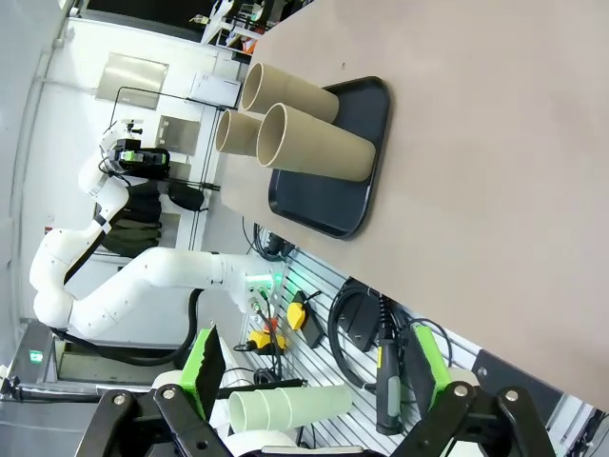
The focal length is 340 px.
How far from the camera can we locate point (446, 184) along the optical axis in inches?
15.05

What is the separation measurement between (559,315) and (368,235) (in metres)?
0.29

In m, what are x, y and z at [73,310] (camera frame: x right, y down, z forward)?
(-0.629, 0.191, 0.773)

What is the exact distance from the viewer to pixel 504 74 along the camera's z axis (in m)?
0.31

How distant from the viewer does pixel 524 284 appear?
0.937 feet

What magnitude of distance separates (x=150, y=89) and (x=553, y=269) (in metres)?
4.38

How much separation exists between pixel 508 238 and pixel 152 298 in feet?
14.58

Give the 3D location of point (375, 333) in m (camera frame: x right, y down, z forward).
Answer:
(0.137, 0.183, 0.650)

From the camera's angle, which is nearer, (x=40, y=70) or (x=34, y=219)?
(x=40, y=70)

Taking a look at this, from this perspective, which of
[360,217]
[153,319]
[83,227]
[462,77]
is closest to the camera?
[462,77]

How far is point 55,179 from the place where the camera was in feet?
10.94

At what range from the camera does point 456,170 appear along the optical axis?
37.1 cm

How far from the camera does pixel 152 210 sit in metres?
3.75

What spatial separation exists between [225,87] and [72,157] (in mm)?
2084

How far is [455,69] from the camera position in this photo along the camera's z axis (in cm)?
37.3

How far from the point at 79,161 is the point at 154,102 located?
116.7cm

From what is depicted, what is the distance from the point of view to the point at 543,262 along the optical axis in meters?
0.27

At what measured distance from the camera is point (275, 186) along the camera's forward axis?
0.77 metres

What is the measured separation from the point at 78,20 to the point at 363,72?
4.37 m

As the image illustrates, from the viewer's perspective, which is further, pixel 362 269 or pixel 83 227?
pixel 83 227

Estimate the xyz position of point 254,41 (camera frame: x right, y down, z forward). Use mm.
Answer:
(-513, -1991, 3024)

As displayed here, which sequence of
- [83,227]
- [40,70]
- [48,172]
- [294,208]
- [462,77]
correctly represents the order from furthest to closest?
[83,227] > [48,172] > [40,70] > [294,208] > [462,77]

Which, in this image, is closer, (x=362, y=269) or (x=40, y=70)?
(x=362, y=269)
